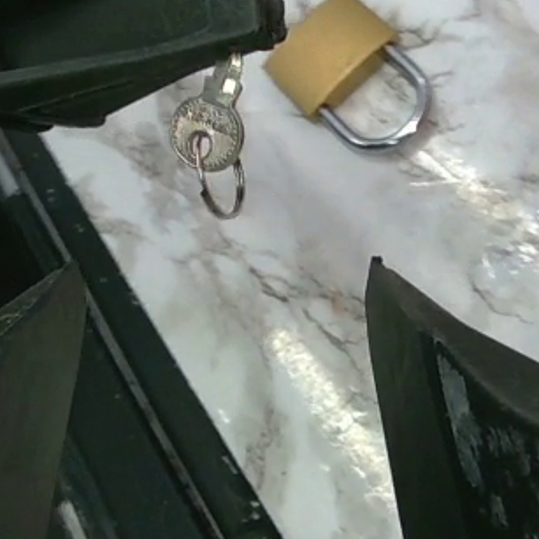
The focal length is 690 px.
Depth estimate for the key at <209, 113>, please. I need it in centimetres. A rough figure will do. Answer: 16cm.
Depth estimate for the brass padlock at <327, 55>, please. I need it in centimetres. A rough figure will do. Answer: 38cm.
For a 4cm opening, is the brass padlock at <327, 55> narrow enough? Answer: No.
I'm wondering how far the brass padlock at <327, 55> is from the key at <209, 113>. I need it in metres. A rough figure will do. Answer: It's about 0.24m.
